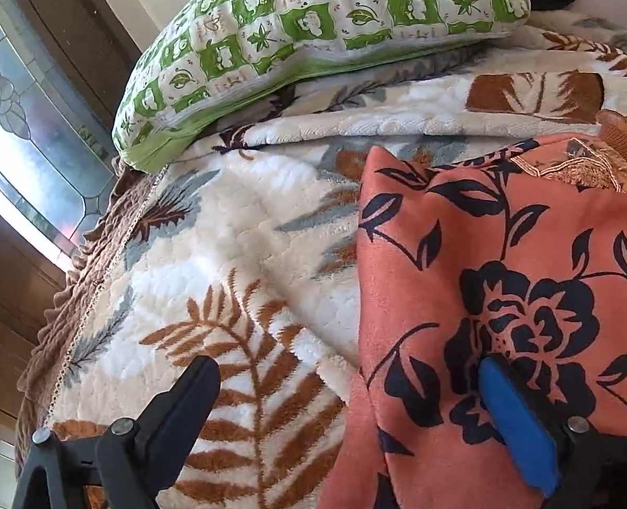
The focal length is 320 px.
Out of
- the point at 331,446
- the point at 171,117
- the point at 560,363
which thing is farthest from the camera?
the point at 171,117

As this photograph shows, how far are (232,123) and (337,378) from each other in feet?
1.00

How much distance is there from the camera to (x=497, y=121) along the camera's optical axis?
0.586ft

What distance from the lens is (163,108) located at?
29.8 cm

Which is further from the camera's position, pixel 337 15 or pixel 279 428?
pixel 337 15

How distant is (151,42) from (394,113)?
0.93 meters

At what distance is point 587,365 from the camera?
0.245ft

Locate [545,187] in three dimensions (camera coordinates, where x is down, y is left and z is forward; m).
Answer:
(-0.034, -0.109, 0.122)

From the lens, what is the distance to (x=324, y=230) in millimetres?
197

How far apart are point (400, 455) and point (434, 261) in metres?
0.07

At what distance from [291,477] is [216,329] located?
97 mm

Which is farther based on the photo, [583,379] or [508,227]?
[508,227]

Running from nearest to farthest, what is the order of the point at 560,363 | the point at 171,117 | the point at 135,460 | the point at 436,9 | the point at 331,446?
1. the point at 135,460
2. the point at 560,363
3. the point at 331,446
4. the point at 436,9
5. the point at 171,117

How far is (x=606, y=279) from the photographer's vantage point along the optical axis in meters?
0.09

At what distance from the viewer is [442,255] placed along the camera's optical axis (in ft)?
0.38

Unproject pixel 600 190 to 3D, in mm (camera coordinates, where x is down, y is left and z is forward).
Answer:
(-34, -137, 108)

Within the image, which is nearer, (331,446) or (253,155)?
(331,446)

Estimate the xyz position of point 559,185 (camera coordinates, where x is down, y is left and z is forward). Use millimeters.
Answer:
(-35, -116, 119)

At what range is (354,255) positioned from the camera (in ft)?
0.57

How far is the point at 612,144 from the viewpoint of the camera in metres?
0.12

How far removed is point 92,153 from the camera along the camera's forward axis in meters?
0.67

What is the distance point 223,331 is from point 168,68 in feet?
0.90

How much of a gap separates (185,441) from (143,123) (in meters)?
0.35
